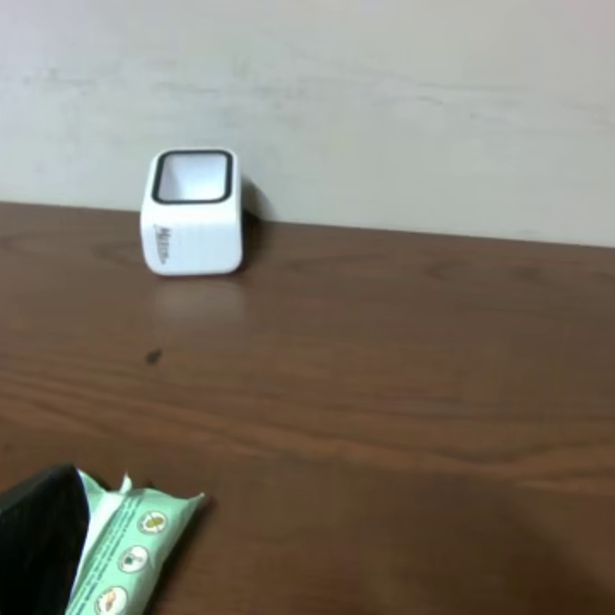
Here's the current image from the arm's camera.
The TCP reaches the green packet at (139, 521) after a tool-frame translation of 10.0 cm left, 12.5 cm down and 11.7 cm forward.
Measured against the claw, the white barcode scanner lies left.
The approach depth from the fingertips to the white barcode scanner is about 40.4 cm.
